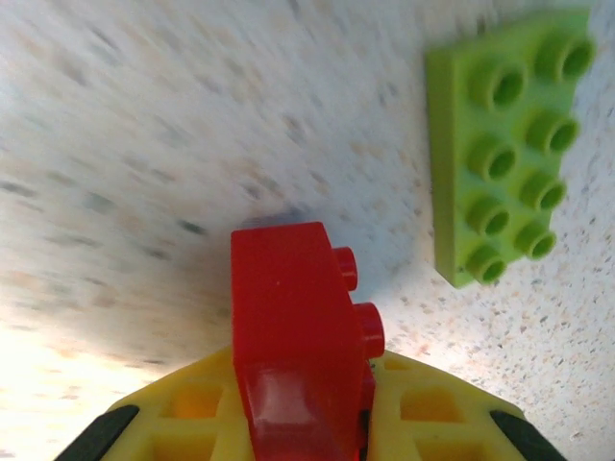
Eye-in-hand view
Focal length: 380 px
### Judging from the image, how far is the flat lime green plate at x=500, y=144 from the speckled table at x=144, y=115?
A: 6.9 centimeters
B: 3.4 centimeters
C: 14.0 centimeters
A: 6.9 centimeters

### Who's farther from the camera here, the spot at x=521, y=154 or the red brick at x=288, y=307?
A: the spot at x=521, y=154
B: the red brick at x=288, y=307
A: the spot at x=521, y=154

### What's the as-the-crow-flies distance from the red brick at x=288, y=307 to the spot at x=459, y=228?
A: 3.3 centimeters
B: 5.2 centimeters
B: 5.2 centimeters

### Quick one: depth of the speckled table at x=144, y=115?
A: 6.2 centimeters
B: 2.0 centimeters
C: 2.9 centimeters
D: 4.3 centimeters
A: 6.2 centimeters

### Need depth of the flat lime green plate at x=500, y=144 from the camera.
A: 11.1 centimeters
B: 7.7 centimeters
B: 7.7 centimeters

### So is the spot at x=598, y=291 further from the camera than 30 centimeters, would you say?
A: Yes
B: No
B: No

